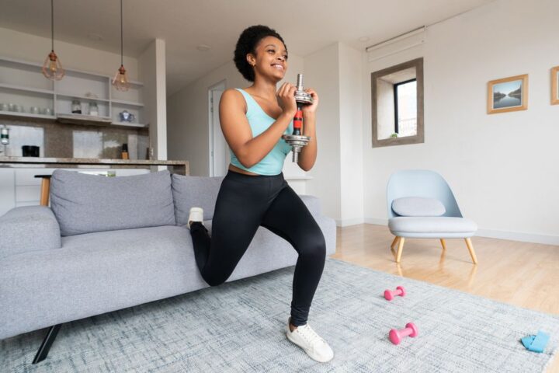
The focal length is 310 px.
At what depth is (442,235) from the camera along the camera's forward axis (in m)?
2.43

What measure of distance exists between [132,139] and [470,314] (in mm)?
5265

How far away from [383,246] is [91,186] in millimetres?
2587

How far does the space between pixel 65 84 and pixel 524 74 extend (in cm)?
597

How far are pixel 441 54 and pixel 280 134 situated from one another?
12.7ft

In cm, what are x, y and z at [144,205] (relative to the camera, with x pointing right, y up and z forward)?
(-87, -12, 200)

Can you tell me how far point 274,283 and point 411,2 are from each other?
3.56 m

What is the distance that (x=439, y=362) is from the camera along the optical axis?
3.74 ft

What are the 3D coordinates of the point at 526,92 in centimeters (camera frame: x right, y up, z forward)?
(263, 101, 333)

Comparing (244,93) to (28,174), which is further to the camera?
(28,174)

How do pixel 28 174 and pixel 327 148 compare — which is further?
pixel 327 148

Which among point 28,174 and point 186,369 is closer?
point 186,369

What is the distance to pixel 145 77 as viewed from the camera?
4.97 metres

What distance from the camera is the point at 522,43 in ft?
11.0

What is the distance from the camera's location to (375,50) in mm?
4734

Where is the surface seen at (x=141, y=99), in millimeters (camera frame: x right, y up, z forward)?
(-2274, 1441, 5141)

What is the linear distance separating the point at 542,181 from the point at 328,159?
2.55 metres

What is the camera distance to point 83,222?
5.80ft

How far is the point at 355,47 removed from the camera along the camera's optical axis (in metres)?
4.84

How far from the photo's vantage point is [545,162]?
3219 millimetres

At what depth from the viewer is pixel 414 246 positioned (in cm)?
305

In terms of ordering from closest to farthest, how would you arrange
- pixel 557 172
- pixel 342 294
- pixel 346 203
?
1. pixel 342 294
2. pixel 557 172
3. pixel 346 203

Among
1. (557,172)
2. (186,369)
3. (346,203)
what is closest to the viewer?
(186,369)
